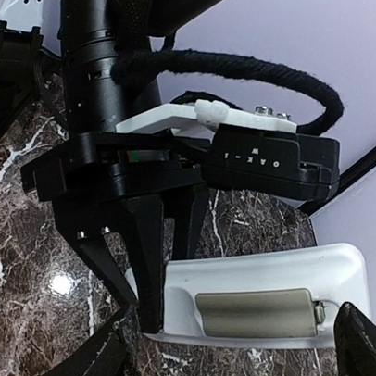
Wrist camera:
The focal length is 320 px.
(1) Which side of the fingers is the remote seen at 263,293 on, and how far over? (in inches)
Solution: right 0.4 inches
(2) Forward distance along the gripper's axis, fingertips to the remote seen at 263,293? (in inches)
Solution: 1.1 inches
